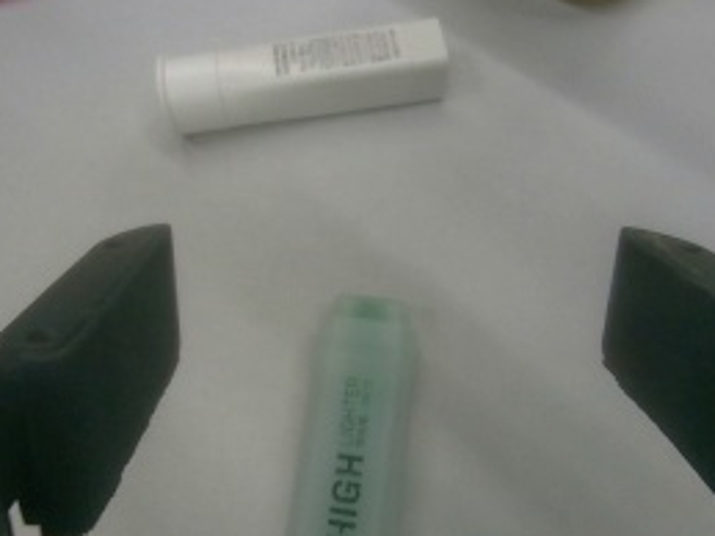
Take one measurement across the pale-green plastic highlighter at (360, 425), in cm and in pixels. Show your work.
Real size ~ 2.4 cm
Edges: (307, 420), (406, 430)
Apparent size = sqrt((406 - 307)**2 + (430 - 420)**2) = 100 px
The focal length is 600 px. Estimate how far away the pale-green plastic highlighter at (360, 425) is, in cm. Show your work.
Distance from the camera = focal length * real size / apparent size = 600 * 2.4 / 100 = 14.4 cm
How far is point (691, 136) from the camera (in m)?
0.18
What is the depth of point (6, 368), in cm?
6.3
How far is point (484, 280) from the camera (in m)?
0.17
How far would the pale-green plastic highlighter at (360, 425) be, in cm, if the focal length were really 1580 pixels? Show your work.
Distance from the camera = focal length * real size / apparent size = 1580 * 2.4 / 100 = 37.9 cm
